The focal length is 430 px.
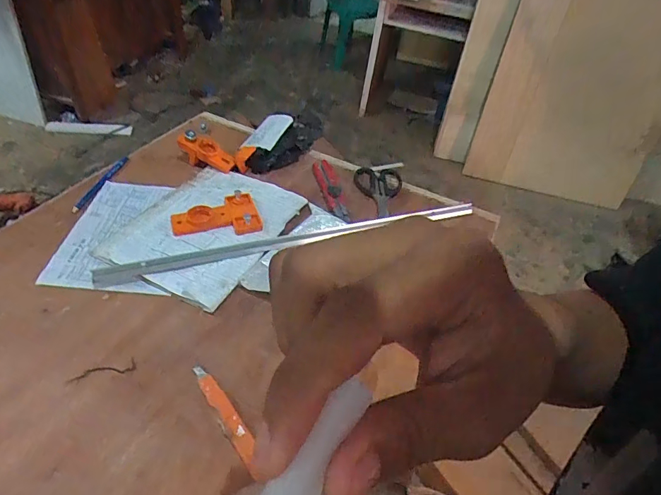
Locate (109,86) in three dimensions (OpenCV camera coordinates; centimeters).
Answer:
(-116.2, -85.0, 227.1)

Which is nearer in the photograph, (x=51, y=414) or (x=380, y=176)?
(x=51, y=414)

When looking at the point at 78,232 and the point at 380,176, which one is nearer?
the point at 78,232

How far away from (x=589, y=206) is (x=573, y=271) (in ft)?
1.841

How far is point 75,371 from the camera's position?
43.5 cm

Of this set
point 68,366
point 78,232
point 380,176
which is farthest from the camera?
point 380,176

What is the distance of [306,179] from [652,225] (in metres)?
2.239

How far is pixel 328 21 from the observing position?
265.1 centimetres

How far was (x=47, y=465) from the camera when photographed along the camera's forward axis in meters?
0.372

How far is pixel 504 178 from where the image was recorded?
2316 millimetres

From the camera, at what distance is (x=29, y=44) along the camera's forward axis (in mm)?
1937

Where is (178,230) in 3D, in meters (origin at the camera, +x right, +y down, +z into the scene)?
(-0.203, -0.022, 0.577)

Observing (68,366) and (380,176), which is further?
(380,176)

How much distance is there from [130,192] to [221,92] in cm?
212.0

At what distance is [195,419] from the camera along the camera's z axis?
16.40 inches

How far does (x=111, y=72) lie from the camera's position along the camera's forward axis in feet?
7.538

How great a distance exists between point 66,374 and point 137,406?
0.274 feet

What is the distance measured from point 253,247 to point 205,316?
0.388 ft

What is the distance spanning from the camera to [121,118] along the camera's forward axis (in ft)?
7.652

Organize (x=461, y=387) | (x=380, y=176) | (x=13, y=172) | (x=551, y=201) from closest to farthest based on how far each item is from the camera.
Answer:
1. (x=461, y=387)
2. (x=380, y=176)
3. (x=13, y=172)
4. (x=551, y=201)

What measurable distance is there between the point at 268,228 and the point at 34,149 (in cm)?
182.5

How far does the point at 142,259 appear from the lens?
1.754 ft

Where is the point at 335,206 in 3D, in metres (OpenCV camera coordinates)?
(0.008, -0.061, 0.652)
